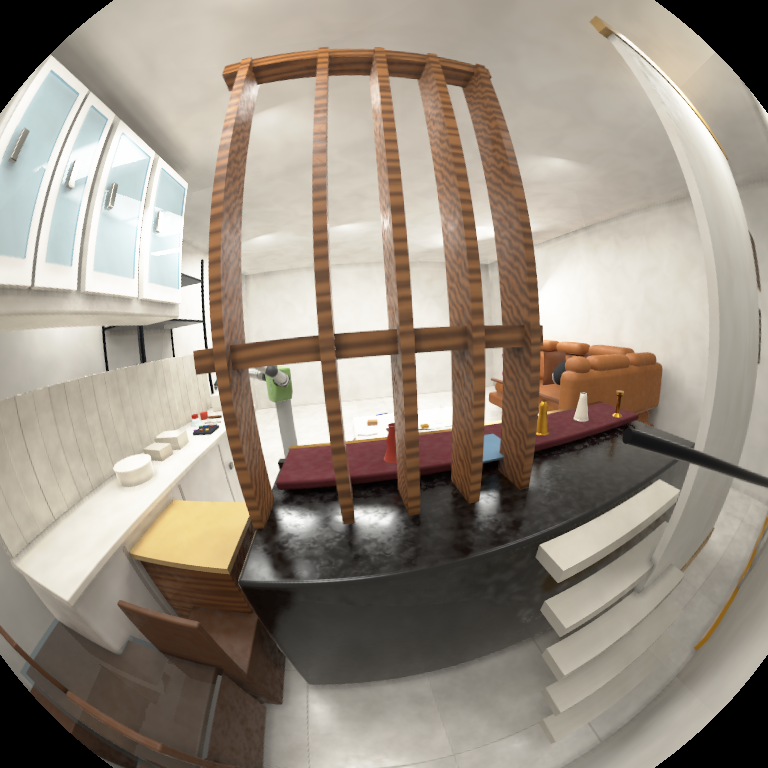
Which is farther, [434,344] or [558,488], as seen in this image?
[558,488]

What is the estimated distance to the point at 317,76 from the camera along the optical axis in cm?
60.0

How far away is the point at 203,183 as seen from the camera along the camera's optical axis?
180.4 centimetres

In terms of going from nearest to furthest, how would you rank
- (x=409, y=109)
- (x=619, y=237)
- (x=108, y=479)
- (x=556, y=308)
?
(x=108, y=479) < (x=409, y=109) < (x=619, y=237) < (x=556, y=308)

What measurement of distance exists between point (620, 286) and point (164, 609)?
5.461 m

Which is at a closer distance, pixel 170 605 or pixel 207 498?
pixel 170 605

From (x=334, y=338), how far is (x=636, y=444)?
2.768 ft

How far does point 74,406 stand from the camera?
2.863 feet

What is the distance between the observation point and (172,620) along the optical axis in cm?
45.4

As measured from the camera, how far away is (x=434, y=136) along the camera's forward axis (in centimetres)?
84.0

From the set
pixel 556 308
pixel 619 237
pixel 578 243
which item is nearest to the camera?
pixel 619 237

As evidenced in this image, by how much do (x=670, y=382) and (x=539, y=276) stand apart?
3246 mm

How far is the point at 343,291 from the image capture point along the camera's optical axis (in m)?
6.160

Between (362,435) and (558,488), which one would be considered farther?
(362,435)

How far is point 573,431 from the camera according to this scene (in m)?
1.355

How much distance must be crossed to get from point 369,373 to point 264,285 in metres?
3.232

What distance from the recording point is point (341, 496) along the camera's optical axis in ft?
2.962

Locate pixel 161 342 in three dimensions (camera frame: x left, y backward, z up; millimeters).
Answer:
(2631, -2602, 491)

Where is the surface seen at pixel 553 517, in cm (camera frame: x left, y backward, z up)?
(-60.5, -80.7, -47.6)

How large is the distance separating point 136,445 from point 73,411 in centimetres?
62.7

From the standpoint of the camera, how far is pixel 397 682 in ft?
2.696

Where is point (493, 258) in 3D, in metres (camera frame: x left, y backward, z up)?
(-2.587, -5.898, 2.965)

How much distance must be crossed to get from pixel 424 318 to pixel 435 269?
1.250 meters
